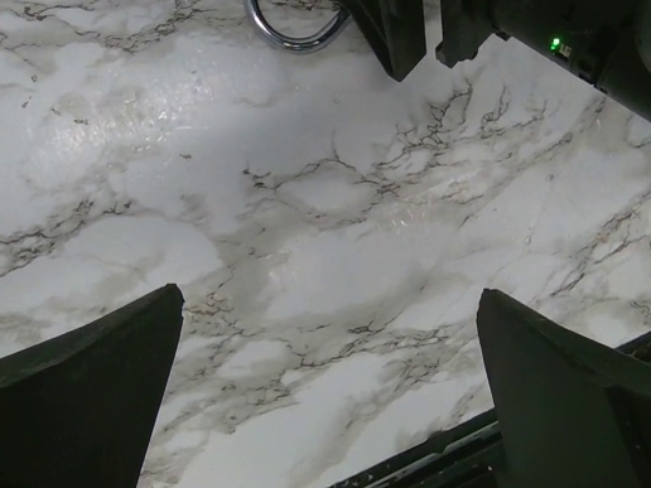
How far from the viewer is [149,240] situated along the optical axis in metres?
0.279

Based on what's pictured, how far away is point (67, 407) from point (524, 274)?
0.309m

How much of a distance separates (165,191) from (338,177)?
0.098 meters

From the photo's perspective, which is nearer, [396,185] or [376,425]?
[396,185]

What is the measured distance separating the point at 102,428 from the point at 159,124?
19.7 cm

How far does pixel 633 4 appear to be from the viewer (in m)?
0.149

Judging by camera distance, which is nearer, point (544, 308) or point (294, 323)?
point (294, 323)

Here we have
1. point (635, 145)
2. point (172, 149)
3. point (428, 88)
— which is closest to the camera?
point (172, 149)

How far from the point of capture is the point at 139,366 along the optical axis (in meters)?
0.122

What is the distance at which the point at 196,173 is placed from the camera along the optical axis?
0.908ft

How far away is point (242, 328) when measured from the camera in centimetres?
30.2

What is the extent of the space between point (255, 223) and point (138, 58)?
0.106 meters

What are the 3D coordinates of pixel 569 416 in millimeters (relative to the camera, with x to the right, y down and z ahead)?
(45, 32, 88)

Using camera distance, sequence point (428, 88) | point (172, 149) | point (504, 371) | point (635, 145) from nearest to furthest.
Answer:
point (504, 371) < point (172, 149) < point (428, 88) < point (635, 145)

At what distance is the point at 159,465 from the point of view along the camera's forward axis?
31.0 centimetres

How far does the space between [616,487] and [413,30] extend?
0.644 ft

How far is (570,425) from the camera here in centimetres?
8.7

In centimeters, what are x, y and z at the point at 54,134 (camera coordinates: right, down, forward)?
(-13.8, -5.6, 25.8)

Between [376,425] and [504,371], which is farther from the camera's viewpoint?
[376,425]

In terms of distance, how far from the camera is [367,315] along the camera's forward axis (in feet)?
1.045

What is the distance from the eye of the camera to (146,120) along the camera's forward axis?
10.46 inches

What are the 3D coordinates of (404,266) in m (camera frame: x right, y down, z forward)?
(0.051, 0.015, 0.317)

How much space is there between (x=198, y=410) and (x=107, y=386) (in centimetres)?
21.6
